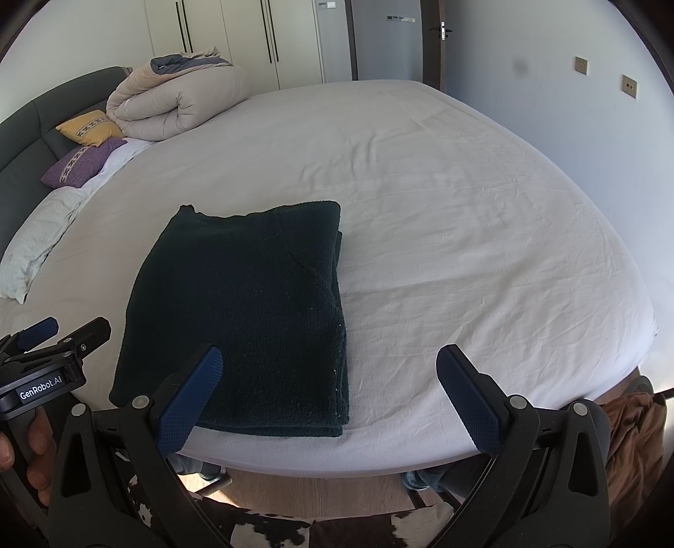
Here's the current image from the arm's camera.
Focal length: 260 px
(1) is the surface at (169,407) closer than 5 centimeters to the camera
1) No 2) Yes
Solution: 1)
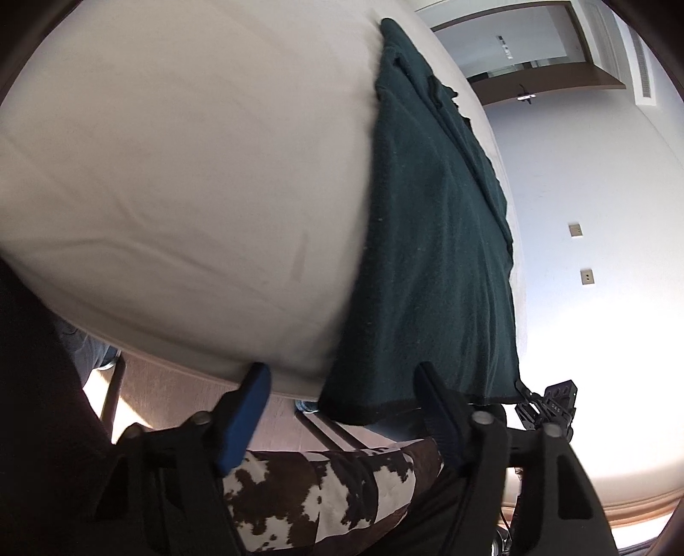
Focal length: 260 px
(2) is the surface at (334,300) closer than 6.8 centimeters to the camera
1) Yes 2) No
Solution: 2)
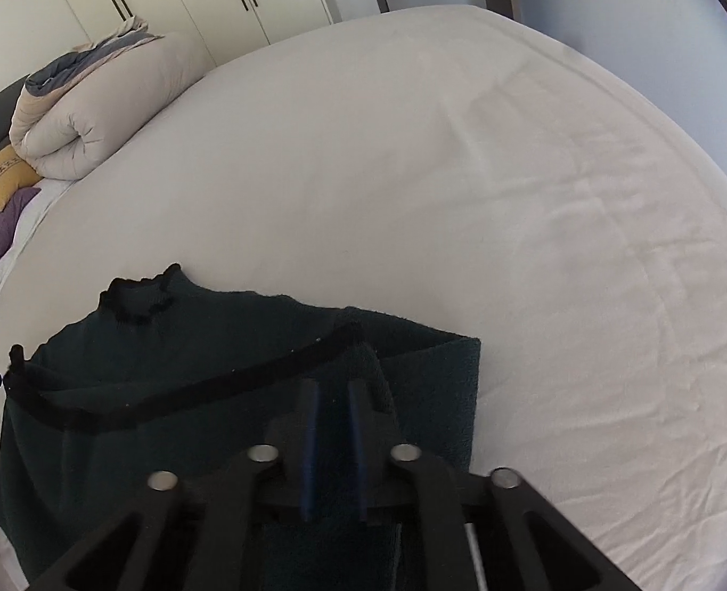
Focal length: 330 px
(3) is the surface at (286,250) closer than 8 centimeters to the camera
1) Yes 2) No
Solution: 2)
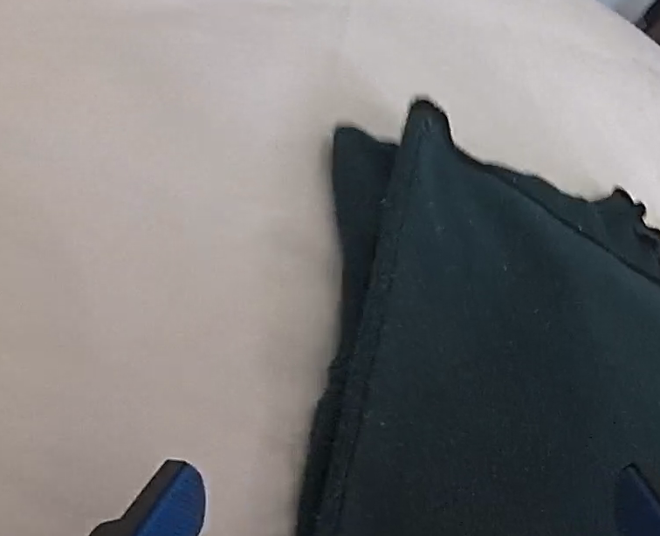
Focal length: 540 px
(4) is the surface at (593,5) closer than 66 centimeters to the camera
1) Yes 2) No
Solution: 2)
